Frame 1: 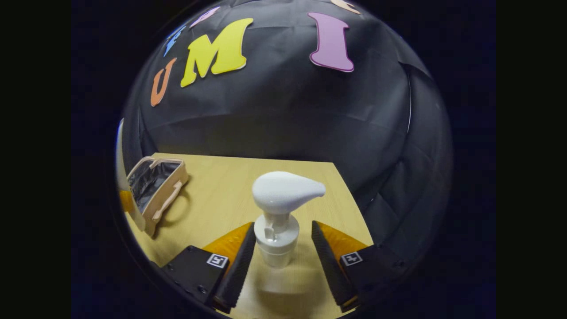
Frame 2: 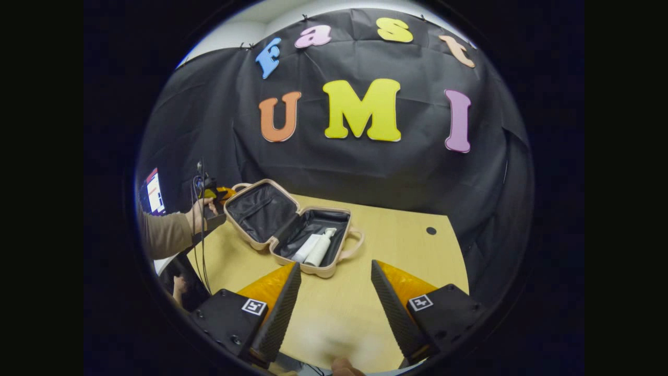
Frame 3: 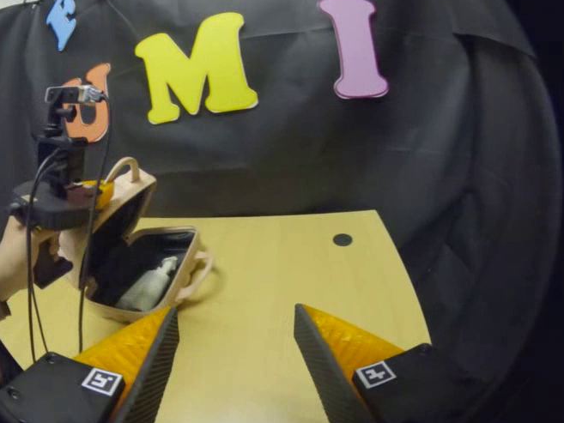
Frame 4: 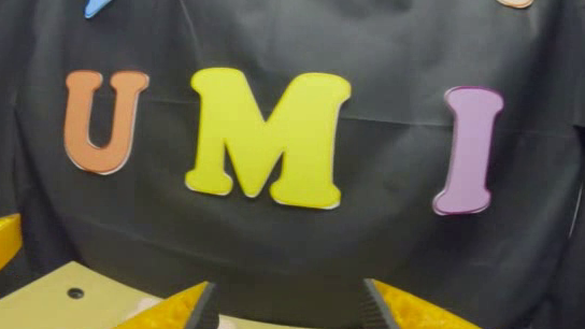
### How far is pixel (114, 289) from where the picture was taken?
About 0.849 m.

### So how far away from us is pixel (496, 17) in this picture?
About 0.696 m.

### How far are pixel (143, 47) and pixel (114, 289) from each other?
About 0.766 m.

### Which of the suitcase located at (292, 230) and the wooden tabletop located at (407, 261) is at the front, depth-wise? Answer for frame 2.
The wooden tabletop.

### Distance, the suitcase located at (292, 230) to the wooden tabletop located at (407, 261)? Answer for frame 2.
About 0.444 m.

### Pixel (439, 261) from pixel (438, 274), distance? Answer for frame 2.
About 0.067 m.

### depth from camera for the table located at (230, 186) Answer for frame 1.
About 0.424 m.

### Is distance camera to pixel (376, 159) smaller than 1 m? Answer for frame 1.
Yep.

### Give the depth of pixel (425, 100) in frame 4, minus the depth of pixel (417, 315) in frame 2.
0.671 m.

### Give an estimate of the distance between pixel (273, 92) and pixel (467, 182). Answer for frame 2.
About 1.200 m.

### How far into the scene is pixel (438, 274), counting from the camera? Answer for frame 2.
About 0.453 m.

